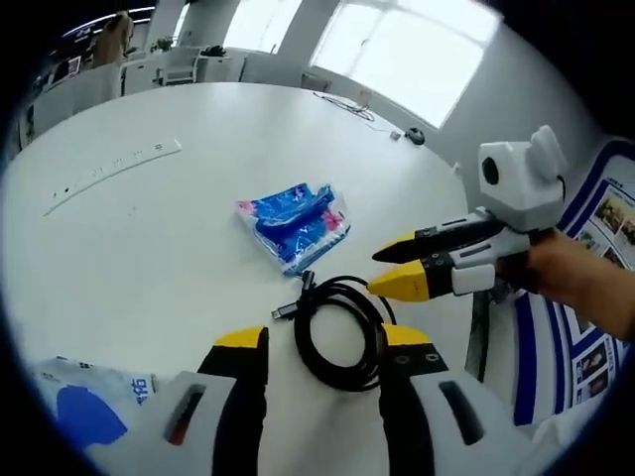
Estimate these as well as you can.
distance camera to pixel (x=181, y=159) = 10.4 inches.
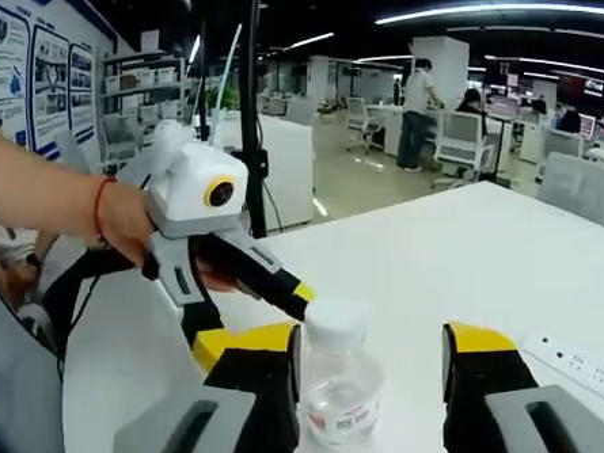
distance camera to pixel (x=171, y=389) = 10.4 inches.
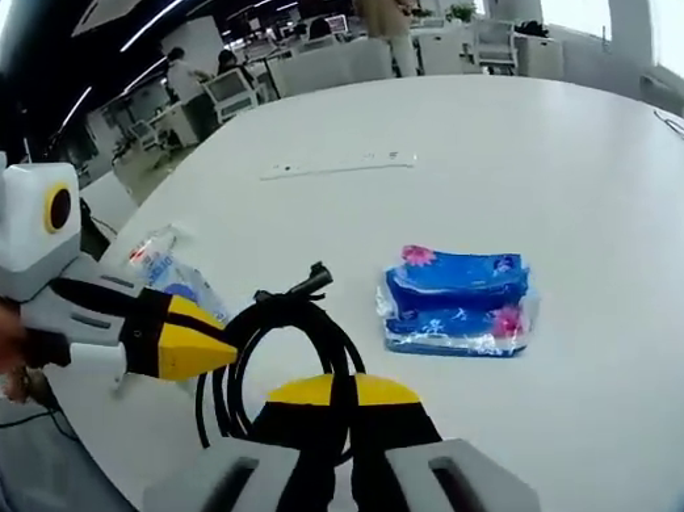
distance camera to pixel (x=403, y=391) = 3.5 inches.
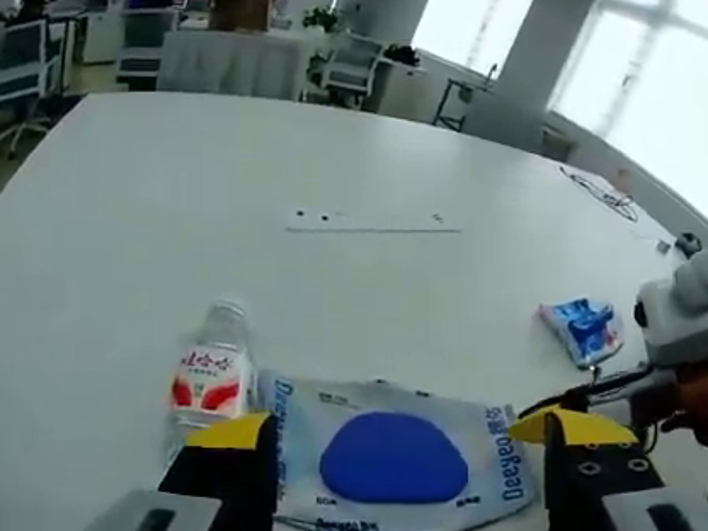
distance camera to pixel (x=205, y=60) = 33.2 inches.
